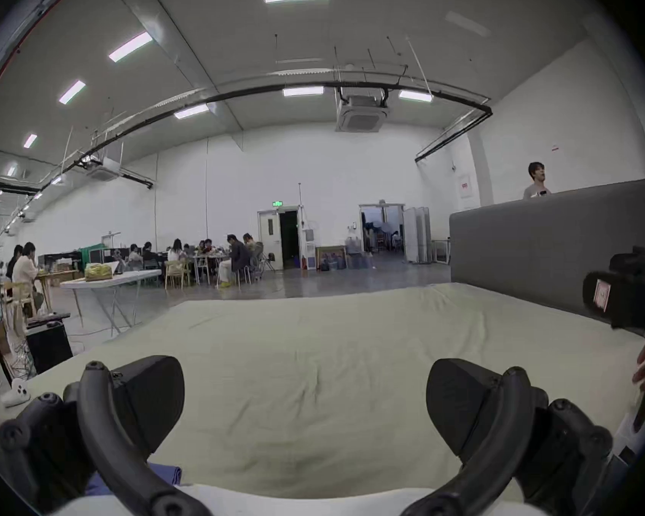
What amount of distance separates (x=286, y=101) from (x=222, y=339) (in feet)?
23.45

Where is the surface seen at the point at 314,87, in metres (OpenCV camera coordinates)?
(-0.092, -3.114, 3.139)

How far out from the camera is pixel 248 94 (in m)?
3.05

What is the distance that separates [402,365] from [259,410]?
0.38 meters

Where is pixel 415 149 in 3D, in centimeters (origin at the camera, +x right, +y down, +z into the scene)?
(374.7, -426.4, 737.4)

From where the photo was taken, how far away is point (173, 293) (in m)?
3.93

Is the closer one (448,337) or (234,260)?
(448,337)

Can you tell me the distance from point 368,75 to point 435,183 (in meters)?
4.92

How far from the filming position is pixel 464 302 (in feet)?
3.07

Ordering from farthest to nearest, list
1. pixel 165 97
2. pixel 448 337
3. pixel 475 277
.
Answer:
pixel 165 97
pixel 475 277
pixel 448 337

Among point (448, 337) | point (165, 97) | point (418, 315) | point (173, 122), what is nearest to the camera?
point (448, 337)

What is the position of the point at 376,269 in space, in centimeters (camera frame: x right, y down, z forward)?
(162.0, 33.2, 637.3)

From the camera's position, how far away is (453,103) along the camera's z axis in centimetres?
532.8

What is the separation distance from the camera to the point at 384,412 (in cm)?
35.1

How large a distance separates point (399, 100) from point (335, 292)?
661.3cm

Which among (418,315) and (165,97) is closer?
(418,315)

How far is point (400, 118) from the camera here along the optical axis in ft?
22.41

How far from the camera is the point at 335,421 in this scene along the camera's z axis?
34.2 cm

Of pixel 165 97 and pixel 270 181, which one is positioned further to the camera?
pixel 270 181

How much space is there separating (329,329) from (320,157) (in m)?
7.43

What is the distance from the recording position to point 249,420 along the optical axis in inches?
13.29

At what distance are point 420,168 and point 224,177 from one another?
7434mm

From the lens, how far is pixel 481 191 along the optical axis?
6188 mm
